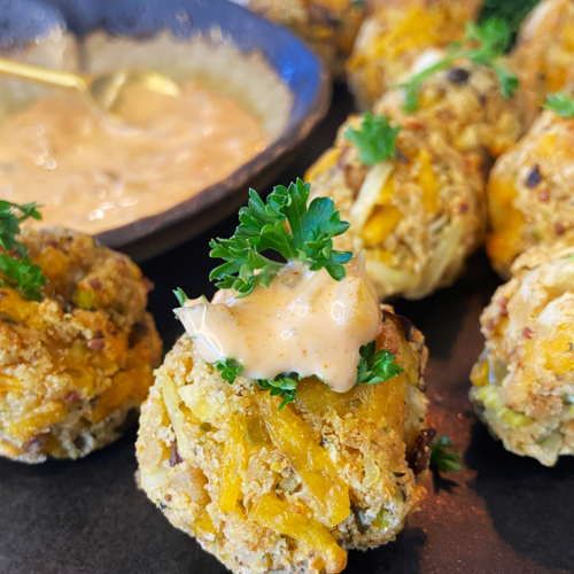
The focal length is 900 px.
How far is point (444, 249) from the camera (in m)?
0.192
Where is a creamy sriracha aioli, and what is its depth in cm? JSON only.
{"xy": [291, 324], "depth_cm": 13.6}
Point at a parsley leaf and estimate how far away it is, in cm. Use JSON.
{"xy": [280, 238], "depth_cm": 13.9}
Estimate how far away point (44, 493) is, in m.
0.168
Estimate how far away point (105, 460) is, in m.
0.173
